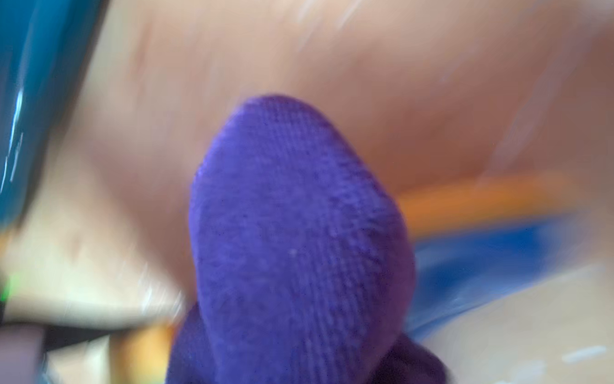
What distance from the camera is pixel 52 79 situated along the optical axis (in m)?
0.25

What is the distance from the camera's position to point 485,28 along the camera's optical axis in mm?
165

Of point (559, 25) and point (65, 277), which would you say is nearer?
point (559, 25)

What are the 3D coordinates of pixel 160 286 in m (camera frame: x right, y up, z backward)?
(-0.118, -0.070, -0.243)

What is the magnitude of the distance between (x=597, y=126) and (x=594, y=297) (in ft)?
0.25

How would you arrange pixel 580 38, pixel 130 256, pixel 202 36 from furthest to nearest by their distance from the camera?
pixel 130 256 > pixel 202 36 > pixel 580 38

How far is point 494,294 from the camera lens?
0.557ft

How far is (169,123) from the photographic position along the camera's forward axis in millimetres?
231

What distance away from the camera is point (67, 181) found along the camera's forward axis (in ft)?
0.89

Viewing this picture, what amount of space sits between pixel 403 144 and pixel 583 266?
0.10m

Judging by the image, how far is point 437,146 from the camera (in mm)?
175

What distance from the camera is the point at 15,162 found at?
0.906ft

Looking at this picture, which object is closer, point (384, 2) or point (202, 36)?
point (384, 2)

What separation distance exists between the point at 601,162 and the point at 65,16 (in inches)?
14.40

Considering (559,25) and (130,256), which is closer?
(559,25)

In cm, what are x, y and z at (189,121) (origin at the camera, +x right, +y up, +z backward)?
(-8.9, 5.0, -22.6)

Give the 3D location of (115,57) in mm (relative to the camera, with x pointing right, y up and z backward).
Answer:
(-160, 105, -244)

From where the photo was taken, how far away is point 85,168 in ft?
0.86

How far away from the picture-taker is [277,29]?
0.653 ft

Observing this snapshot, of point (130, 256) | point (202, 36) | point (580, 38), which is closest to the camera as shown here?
point (580, 38)

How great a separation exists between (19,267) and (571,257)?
0.45 m

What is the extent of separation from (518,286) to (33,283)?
0.40 metres
